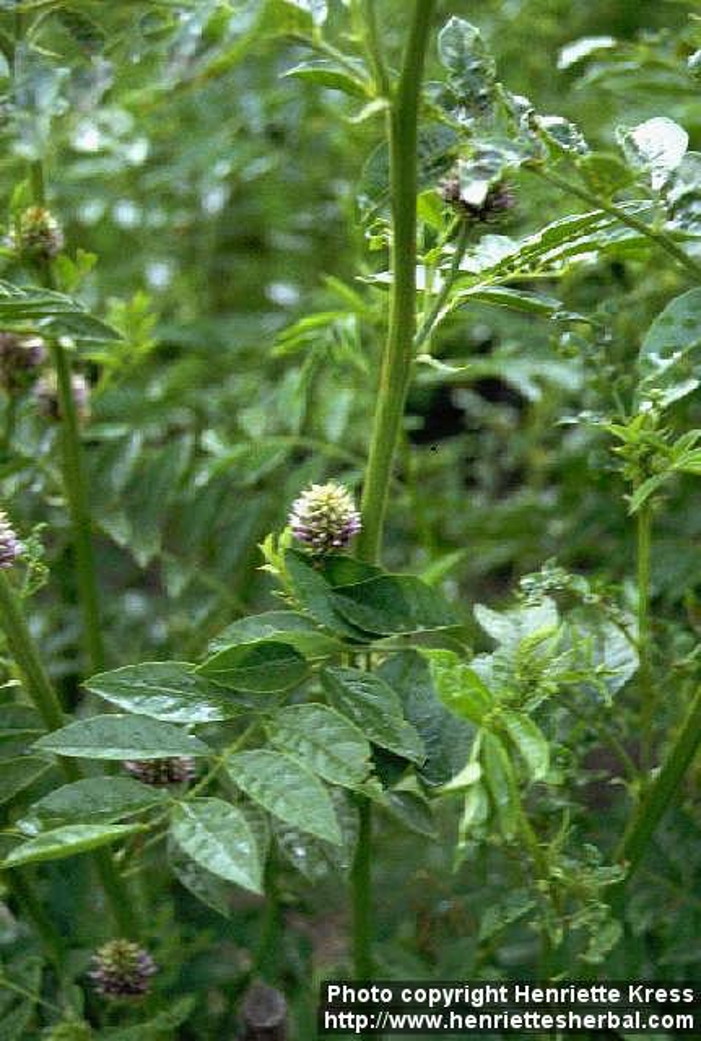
The distance from the camera to the vertical stem at (74, 474) exceeds that to the green leaflet at (121, 739) by 13 cm.
The scene depth at point (152, 698) is 59 cm.
The estimated distance from the vertical stem at (74, 474) to the green leaflet at (121, 739) is 15 cm.
The scene depth at point (467, 148) is 56 cm.
